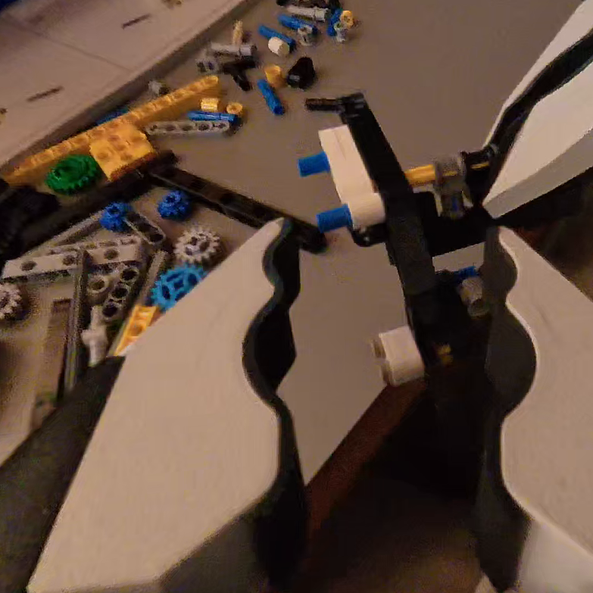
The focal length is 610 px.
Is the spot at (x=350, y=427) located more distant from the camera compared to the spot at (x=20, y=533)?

yes

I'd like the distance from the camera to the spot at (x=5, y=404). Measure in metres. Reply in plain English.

About 0.229 m.

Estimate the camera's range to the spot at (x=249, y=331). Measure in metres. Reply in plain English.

I'd say 0.101 m.

